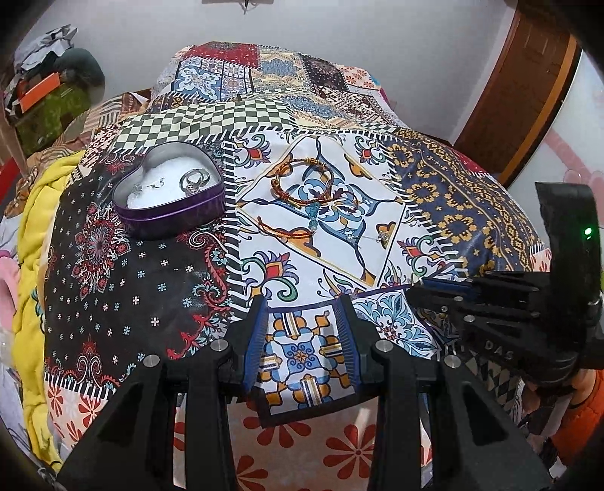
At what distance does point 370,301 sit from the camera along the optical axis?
0.538 feet

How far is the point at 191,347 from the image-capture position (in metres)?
0.115

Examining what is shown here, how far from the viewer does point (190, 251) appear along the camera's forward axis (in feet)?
0.526

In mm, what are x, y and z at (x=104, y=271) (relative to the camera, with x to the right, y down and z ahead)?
(-164, 24, 139)

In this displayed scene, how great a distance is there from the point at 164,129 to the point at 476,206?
389 mm

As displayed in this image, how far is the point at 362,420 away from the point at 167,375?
10.7 cm

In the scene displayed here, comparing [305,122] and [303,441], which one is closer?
[303,441]

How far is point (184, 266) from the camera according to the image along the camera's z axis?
14.9 centimetres

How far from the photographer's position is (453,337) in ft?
0.473

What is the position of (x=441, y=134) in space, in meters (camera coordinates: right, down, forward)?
(1.358, -1.072, 1.805)

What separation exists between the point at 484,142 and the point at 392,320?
2.105m

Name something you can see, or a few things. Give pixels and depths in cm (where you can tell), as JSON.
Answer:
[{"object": "wooden door", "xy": [520, 87]}, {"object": "purple heart-shaped tin", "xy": [170, 196], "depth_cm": 16.1}, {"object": "orange box", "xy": [38, 90]}, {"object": "yellow blanket", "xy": [36, 211]}]

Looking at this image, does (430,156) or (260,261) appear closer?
(260,261)

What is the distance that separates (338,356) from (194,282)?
10.5cm

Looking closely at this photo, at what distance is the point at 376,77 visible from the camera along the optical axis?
129.9 cm

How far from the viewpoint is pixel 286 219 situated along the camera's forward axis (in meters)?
0.200

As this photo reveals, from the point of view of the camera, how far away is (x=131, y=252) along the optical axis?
0.145 meters

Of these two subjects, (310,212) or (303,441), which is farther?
(310,212)
